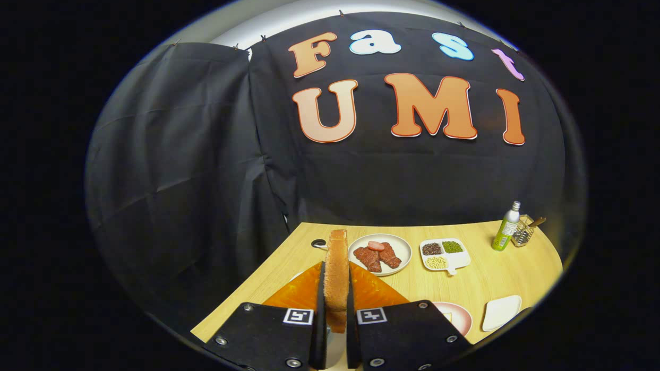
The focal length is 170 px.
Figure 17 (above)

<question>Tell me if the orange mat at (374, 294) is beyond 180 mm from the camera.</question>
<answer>no</answer>
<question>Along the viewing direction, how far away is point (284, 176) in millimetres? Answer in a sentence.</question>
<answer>That's 944 mm.</answer>
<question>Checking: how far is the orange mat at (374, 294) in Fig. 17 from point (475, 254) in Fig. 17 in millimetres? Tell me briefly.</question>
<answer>581 mm or so.</answer>
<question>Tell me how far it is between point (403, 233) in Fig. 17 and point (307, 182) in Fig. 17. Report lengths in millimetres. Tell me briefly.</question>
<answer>559 mm</answer>
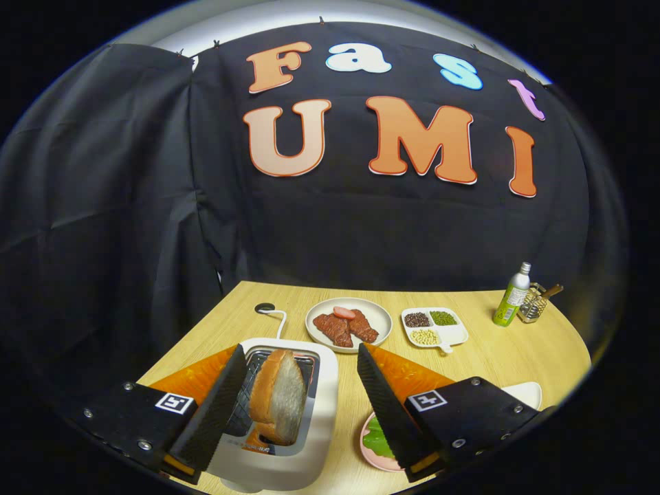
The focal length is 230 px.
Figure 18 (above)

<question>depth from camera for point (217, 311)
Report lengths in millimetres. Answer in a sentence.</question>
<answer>I'd say 521 mm.</answer>
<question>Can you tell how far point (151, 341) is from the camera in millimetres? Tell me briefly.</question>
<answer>Roughly 572 mm.</answer>
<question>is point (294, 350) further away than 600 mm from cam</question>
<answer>no</answer>
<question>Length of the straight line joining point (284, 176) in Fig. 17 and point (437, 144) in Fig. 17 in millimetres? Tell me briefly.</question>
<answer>776 mm</answer>
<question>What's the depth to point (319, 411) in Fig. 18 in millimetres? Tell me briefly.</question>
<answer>Close to 138 mm.</answer>
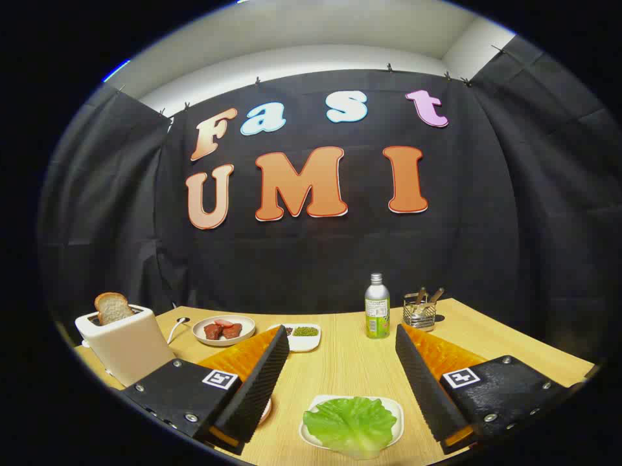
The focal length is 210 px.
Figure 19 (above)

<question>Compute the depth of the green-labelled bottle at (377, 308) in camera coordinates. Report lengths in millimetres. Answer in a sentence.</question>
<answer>The depth is 464 mm.</answer>
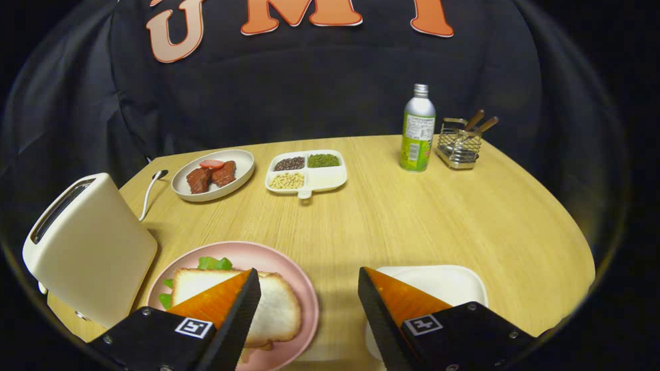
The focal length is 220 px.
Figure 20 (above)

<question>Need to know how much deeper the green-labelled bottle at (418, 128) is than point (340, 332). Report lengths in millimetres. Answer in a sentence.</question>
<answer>It's 208 mm deeper.</answer>
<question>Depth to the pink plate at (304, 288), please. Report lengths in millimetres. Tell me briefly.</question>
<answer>About 212 mm from the camera.</answer>
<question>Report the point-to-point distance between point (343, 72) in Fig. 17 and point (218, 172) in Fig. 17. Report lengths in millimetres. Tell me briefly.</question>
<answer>~757 mm</answer>
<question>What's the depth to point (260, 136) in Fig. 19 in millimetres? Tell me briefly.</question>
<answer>Approximately 860 mm.</answer>
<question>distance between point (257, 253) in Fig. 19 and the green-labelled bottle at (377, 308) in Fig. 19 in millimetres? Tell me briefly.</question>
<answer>Roughly 563 mm in a straight line.</answer>
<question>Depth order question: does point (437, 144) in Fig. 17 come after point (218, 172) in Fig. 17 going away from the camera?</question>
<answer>no</answer>
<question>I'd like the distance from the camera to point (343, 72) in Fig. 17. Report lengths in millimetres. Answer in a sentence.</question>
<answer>It's about 609 mm away.</answer>
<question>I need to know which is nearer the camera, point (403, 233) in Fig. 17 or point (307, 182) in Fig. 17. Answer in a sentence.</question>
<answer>It's point (403, 233) in Fig. 17.</answer>
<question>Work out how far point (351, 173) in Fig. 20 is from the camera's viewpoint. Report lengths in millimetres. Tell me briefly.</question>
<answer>Approximately 479 mm.</answer>
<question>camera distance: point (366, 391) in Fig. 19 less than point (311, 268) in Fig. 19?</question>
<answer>yes</answer>
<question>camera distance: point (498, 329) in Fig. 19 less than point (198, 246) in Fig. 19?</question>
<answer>yes</answer>
